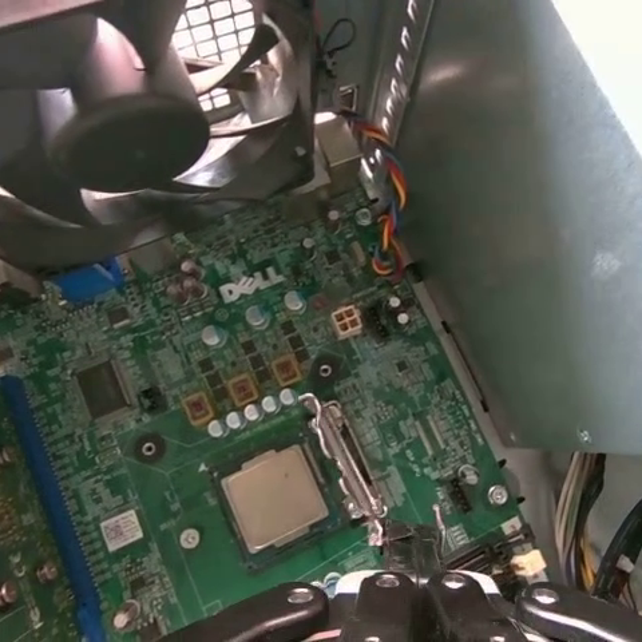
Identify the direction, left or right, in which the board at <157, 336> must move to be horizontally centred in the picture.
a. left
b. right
b. right
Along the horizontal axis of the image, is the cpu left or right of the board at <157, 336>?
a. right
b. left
a. right
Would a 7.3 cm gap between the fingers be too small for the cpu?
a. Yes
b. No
b. No
